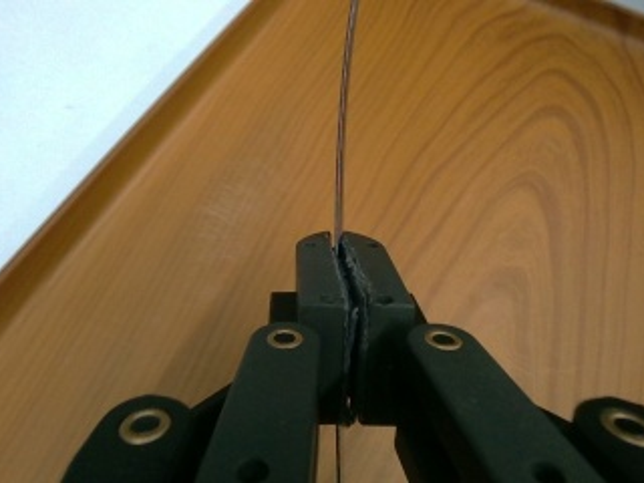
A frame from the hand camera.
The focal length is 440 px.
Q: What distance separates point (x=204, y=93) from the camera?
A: 7.1 inches.
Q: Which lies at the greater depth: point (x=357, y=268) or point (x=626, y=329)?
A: Point (x=626, y=329).
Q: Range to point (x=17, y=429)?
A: 4.6 inches.
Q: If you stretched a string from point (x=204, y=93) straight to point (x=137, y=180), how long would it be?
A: 1.9 inches.
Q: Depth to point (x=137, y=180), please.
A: 6.2 inches.
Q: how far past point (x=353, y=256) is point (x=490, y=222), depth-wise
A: 2.8 inches.
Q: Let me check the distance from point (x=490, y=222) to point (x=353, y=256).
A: 3.7 inches.
